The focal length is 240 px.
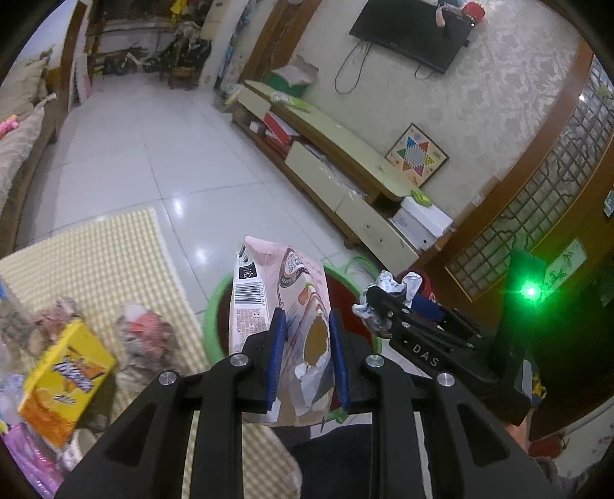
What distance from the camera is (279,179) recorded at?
1.36 m

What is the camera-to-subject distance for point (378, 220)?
3.449ft

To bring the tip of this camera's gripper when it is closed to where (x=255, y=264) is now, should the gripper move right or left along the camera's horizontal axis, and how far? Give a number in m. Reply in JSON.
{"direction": "left", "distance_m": 0.039}

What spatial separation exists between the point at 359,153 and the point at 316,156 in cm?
22.8

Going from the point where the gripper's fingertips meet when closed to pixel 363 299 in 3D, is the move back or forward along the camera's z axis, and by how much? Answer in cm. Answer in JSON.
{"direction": "forward", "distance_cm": 7.6}

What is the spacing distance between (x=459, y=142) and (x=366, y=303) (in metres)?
1.24

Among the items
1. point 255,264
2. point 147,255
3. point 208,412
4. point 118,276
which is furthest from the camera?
point 147,255

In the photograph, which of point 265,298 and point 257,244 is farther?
point 257,244

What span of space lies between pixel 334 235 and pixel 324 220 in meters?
0.11

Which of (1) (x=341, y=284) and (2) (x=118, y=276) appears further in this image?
(1) (x=341, y=284)

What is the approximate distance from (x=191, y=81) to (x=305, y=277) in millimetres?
3098

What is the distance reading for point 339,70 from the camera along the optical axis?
1250 mm

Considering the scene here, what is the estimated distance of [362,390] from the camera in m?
0.07

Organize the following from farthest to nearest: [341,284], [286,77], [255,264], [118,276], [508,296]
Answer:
1. [286,77]
2. [341,284]
3. [118,276]
4. [255,264]
5. [508,296]

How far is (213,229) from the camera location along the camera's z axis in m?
0.92

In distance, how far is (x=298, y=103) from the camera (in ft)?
4.17

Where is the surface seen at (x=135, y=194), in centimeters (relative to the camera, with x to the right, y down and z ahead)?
(-79.4, -29.4, 83.9)

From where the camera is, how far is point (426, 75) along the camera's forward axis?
35.55 inches

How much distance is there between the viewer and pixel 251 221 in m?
1.05

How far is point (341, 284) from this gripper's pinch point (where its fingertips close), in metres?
0.24

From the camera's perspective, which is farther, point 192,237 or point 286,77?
point 286,77

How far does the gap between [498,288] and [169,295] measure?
1409 millimetres

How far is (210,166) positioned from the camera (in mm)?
1182

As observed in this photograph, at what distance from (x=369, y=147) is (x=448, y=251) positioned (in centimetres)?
76.7

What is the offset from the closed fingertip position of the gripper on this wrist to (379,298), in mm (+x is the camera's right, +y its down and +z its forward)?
(61, -1, 63)

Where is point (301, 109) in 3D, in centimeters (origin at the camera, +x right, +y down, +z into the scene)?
(-4.5, -92.9, 126.1)

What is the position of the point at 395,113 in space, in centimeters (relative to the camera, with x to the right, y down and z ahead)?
(51.6, -85.6, 113.7)
